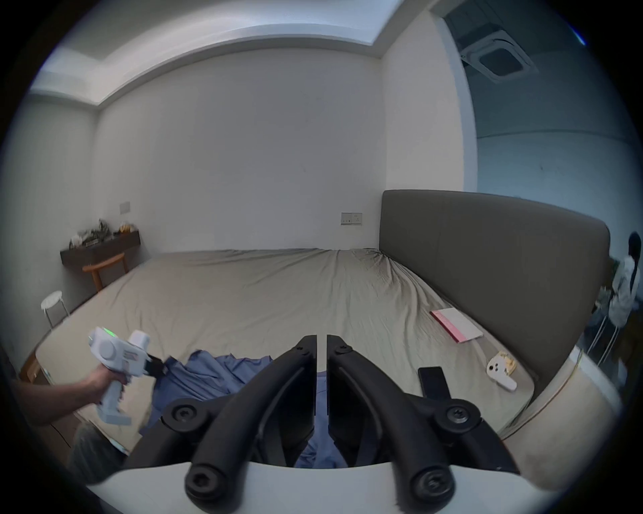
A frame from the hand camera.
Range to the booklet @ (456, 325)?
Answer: Around 58.6 centimeters.
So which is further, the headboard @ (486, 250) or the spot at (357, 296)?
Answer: The spot at (357, 296).
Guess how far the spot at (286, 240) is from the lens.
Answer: Around 149.9 centimeters.
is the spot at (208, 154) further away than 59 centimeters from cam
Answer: Yes.
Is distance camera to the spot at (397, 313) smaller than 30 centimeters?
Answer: No.
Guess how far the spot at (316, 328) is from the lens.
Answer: Around 62.9 centimeters.
